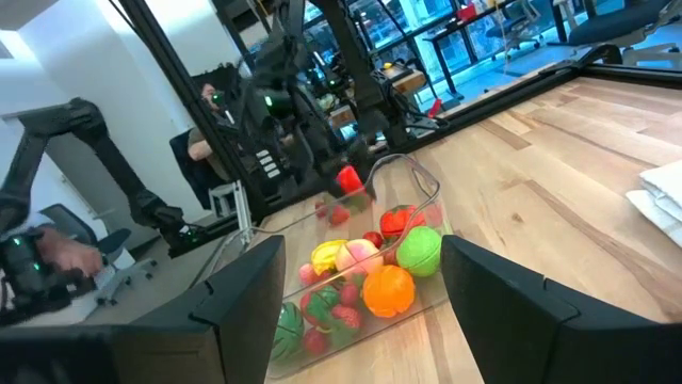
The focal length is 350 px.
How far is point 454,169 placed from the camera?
57.3 centimetres

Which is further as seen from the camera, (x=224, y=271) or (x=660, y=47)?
(x=660, y=47)

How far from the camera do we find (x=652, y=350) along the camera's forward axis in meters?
0.044

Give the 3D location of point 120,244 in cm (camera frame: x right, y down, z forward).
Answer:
(-267.1, 66.4, 422.0)

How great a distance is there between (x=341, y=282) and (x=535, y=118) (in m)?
0.491

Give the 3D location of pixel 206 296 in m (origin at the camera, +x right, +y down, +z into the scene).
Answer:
(-0.025, 0.020, 0.066)

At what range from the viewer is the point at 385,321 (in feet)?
1.073

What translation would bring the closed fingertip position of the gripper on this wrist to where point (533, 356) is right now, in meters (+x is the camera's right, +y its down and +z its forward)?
(0.027, 0.013, -0.043)

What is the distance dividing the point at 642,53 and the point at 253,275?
9.584ft

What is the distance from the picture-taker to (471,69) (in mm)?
3517

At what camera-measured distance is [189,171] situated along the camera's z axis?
115.80 inches

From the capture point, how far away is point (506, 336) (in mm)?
74

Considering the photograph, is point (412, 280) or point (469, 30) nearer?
point (412, 280)

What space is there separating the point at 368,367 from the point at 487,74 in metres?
3.655

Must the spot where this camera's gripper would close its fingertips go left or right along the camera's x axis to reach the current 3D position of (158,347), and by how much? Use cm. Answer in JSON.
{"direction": "left", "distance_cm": 3.2}

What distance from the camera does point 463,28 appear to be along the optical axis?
3.375m

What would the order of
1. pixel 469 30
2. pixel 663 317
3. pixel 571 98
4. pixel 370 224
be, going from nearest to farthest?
pixel 663 317 < pixel 370 224 < pixel 571 98 < pixel 469 30

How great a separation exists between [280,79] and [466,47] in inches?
138.08

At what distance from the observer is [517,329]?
0.231 feet

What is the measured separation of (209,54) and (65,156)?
6.851 ft

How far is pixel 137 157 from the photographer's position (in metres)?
3.902

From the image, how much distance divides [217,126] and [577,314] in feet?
2.491

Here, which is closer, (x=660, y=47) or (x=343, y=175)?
(x=343, y=175)

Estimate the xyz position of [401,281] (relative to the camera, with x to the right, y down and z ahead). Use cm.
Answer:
(5.5, 7.9, 30.5)

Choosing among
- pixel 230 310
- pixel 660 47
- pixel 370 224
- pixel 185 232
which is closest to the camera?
pixel 230 310

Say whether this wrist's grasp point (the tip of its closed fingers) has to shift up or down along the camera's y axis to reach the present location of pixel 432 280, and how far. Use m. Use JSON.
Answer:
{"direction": "down", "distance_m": 0.063}

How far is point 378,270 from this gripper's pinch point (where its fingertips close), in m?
0.203
